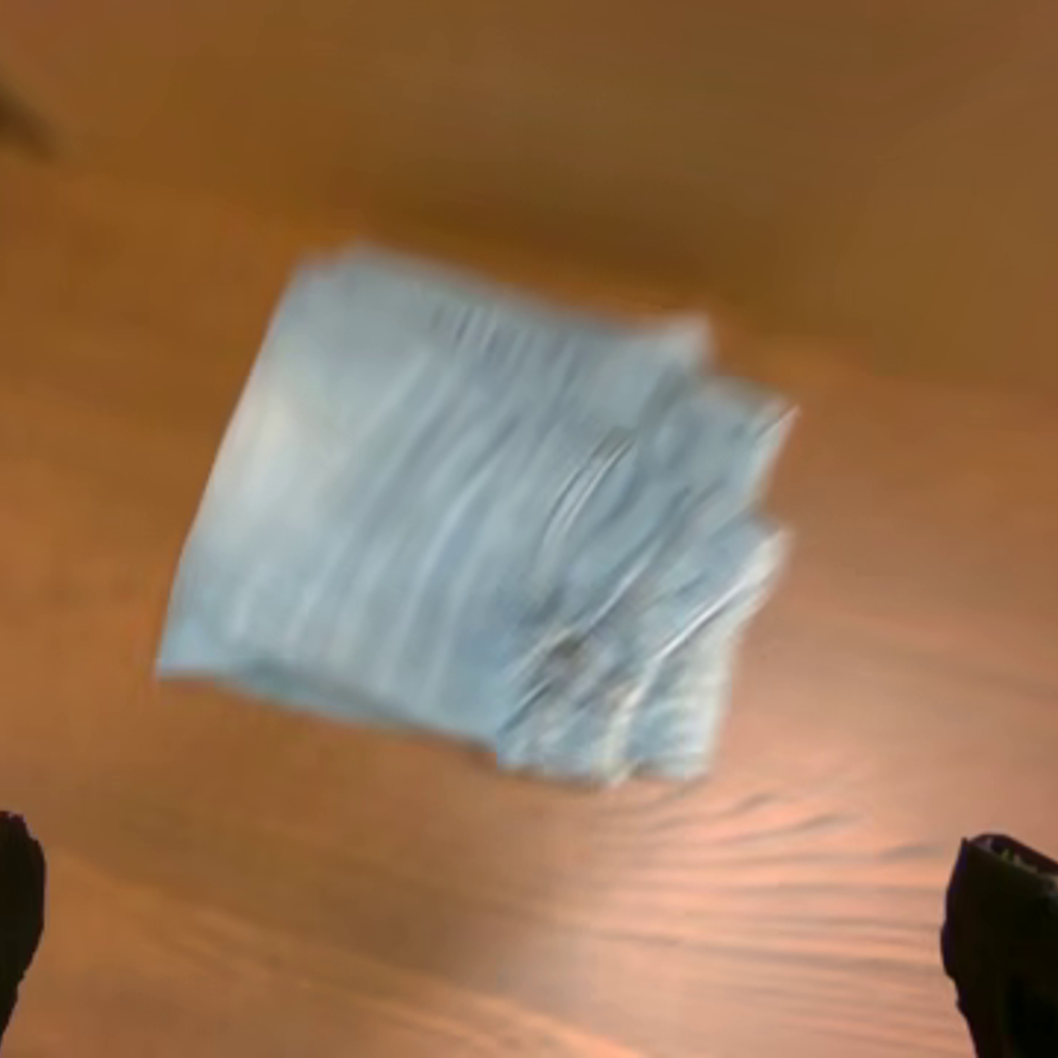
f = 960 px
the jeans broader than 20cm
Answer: Yes.
